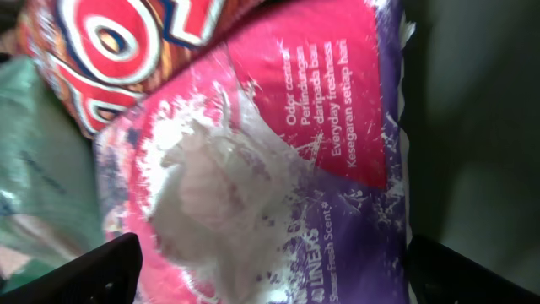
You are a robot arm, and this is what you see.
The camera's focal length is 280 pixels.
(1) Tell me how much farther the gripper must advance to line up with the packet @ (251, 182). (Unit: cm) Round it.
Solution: Roughly 1 cm
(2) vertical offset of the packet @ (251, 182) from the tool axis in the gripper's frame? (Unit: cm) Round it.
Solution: 2 cm up
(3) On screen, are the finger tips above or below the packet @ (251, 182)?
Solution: Below
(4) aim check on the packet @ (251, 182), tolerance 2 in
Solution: Yes
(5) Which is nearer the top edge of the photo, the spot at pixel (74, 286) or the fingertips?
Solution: The fingertips
